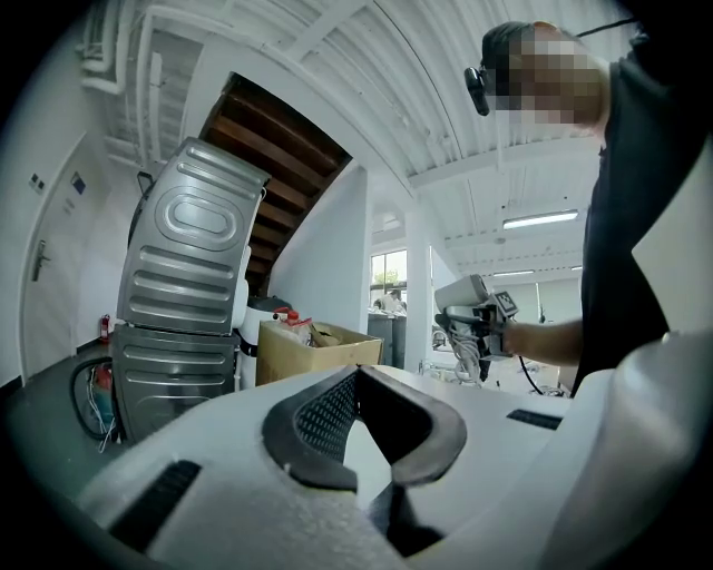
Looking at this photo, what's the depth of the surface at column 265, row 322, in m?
0.939 meters
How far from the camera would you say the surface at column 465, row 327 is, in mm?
321 millimeters
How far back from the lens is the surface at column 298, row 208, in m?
1.736 meters
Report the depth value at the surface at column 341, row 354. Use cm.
73.7 centimeters
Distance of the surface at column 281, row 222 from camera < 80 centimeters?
no
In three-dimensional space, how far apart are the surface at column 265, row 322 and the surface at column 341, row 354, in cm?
53.2 centimeters
